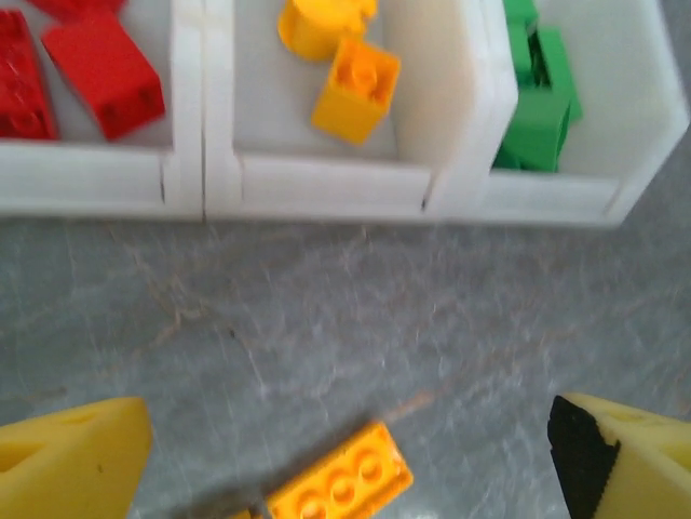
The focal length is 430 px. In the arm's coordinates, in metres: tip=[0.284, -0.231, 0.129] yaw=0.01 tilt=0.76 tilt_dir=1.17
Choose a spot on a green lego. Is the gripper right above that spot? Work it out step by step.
Green lego: pixel (538, 129)
Spot straight below the gripper: (262, 388)
Offset right in the image ≈ 0.133 m
Offset up in the image ≈ 0.130 m
Image right, in the arm's axes = (cos(yaw), sin(yaw)) = (cos(0.01), sin(0.01)) = (1.000, 0.010)
Image up, in the arm's axes = (-sin(yaw), cos(yaw)) = (-0.010, 1.000)
Move = offset right · image right + offset up · image up = 0.133 · (1.000, 0.010) + 0.130 · (-0.010, 1.000) = (0.132, 0.131) m
Target = tip + move = (0.284, -0.231) + (0.132, 0.131) = (0.416, -0.100) m
Length of the move = √(0.132² + 0.131²) = 0.186 m
Lined up (within 0.02 m)? 0.186 ≥ 0.02, so no
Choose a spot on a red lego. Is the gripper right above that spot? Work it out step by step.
Red lego: pixel (94, 53)
Spot straight below the gripper: (262, 388)
Offset right in the image ≈ -0.081 m
Offset up in the image ≈ 0.142 m
Image right, in the arm's axes = (cos(yaw), sin(yaw)) = (cos(0.01), sin(0.01)) = (1.000, 0.010)
Image up, in the arm's axes = (-sin(yaw), cos(yaw)) = (-0.010, 1.000)
Move = offset right · image right + offset up · image up = -0.081 · (1.000, 0.010) + 0.142 · (-0.010, 1.000) = (-0.082, 0.141) m
Target = tip + move = (0.284, -0.231) + (-0.082, 0.141) = (0.202, -0.090) m
Length of the move = √((-0.082)² + 0.141²) = 0.163 m
Lined up (within 0.02 m)? 0.163 ≥ 0.02, so no
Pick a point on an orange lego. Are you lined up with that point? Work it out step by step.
Orange lego: pixel (356, 97)
Spot straight below the gripper: (262, 388)
Offset right in the image ≈ 0.035 m
Offset up in the image ≈ 0.137 m
Image right, in the arm's axes = (cos(yaw), sin(yaw)) = (cos(0.01), sin(0.01)) = (1.000, 0.010)
Image up, in the arm's axes = (-sin(yaw), cos(yaw)) = (-0.010, 1.000)
Move = offset right · image right + offset up · image up = 0.035 · (1.000, 0.010) + 0.137 · (-0.010, 1.000) = (0.034, 0.137) m
Target = tip + move = (0.284, -0.231) + (0.034, 0.137) = (0.318, -0.094) m
Length of the move = √(0.034² + 0.137²) = 0.141 m
Lined up (within 0.02 m)? 0.141 ≥ 0.02, so no
